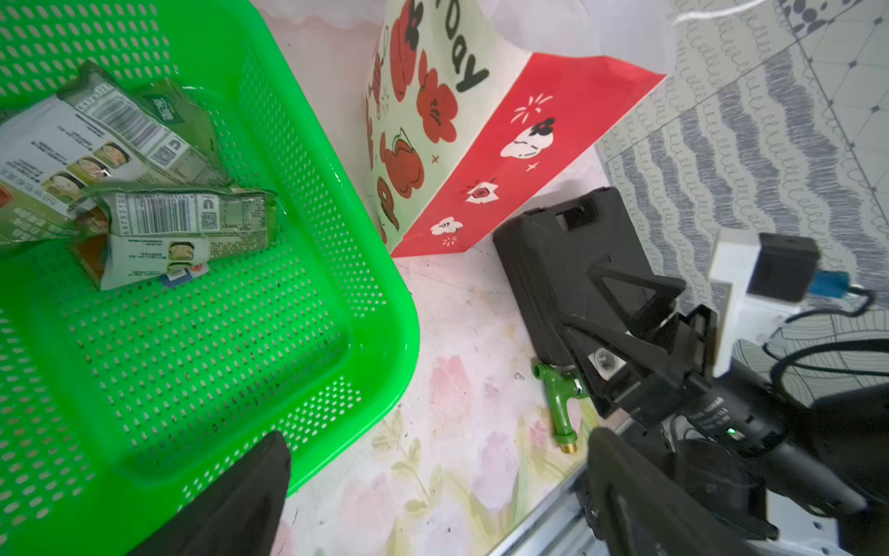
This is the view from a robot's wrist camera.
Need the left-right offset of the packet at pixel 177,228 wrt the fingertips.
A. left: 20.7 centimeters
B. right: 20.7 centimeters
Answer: A. left: 20.7 centimeters
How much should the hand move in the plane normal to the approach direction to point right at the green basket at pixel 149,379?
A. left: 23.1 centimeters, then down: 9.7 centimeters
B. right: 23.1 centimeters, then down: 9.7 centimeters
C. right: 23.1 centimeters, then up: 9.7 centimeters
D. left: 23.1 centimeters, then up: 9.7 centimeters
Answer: A. left: 23.1 centimeters, then down: 9.7 centimeters
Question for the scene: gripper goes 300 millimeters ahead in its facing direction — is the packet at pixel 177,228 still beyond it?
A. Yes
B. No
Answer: B. No
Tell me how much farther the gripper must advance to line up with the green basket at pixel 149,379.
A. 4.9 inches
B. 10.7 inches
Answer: A. 4.9 inches
